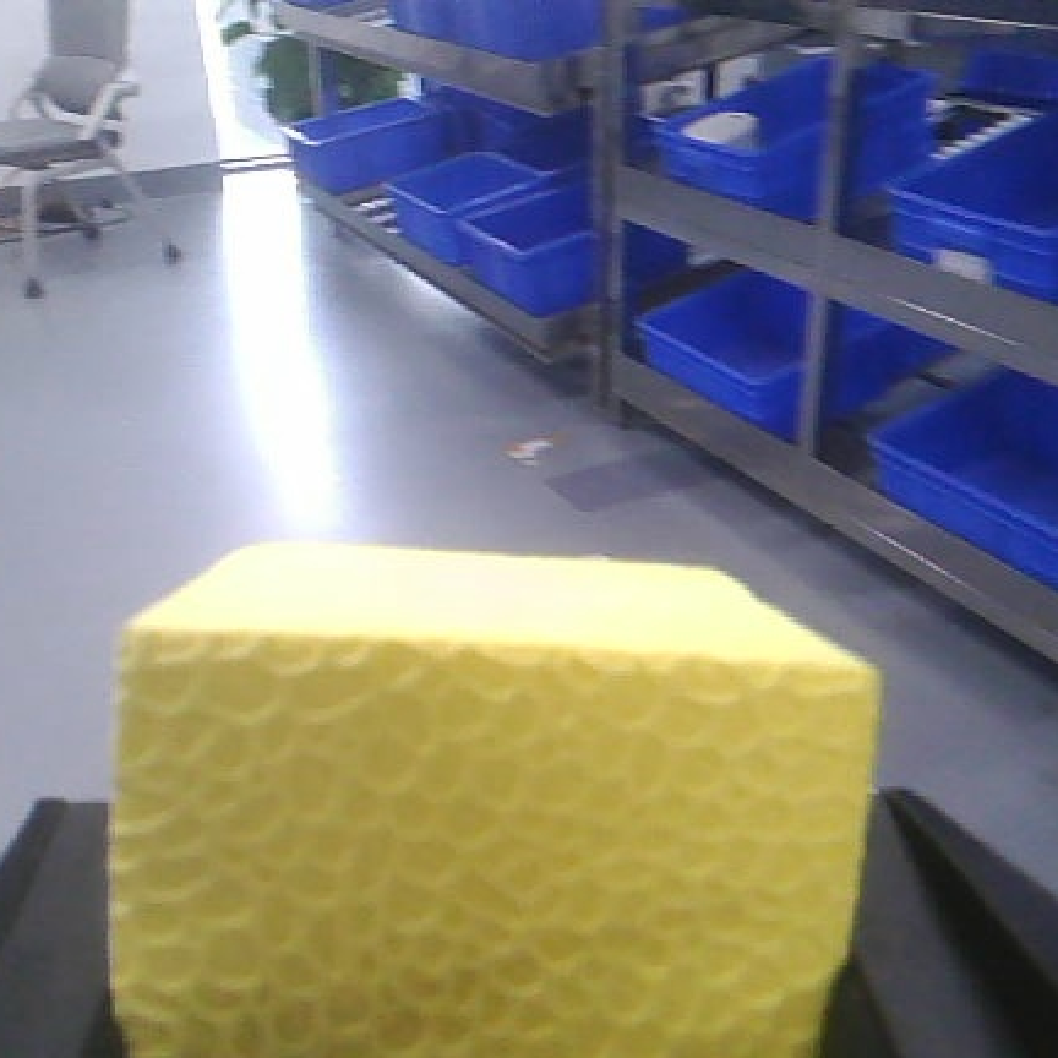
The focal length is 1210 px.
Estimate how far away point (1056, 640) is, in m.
1.699
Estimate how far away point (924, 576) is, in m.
1.914
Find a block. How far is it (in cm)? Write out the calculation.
Position in the image: (486, 860)
Edges: (111, 859), (860, 859)
Apparent size = 860 - 111 = 749 px
Physical size ≈ 5.3 cm
Distance from the camera = focal length × physical size / apparent size = 1210 × 5.3 / 749 = 8.6 cm
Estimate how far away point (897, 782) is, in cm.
163.5
